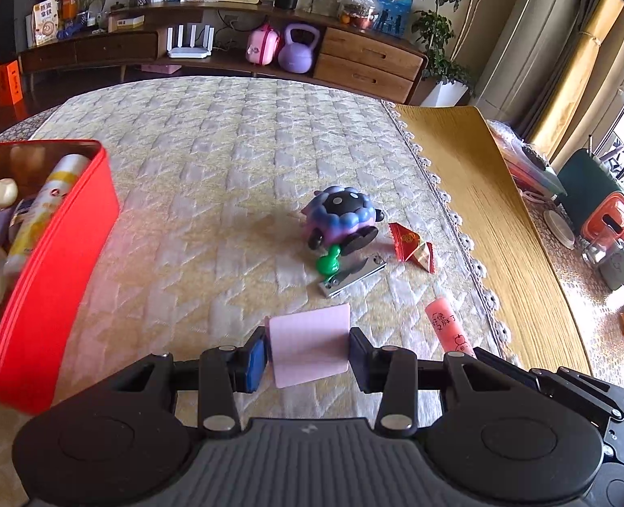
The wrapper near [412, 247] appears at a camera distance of 23.4 cm.
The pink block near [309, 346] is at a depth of 13.3 cm.
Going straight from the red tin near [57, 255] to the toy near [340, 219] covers 18.0 cm.
